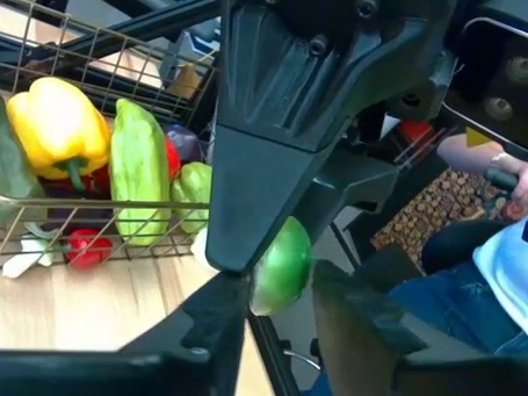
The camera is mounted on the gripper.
which way to nudge the arm for the basket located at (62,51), left or right left
In gripper-forward terms, how far away is the basket from the tips? approximately 32.0 cm
What vertical correction in the tool frame aligns the tool tip with the basket? up: 7.4 cm
